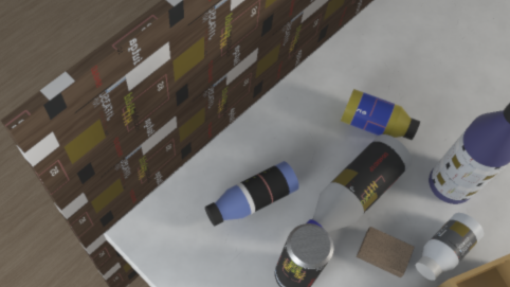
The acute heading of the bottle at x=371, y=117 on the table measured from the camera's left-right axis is 22 degrees.
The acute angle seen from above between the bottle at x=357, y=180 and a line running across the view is 46 degrees.
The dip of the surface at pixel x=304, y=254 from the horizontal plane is 1 degree.
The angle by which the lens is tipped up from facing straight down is 28 degrees.
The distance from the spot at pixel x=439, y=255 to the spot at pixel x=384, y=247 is 6.8 centimetres.
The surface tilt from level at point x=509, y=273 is 90 degrees.
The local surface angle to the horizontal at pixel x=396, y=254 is 0 degrees.
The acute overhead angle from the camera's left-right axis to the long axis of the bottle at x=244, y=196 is 30 degrees.
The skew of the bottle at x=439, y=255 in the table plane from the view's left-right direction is 45 degrees.
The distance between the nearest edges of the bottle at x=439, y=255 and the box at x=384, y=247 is 0.9 centimetres.
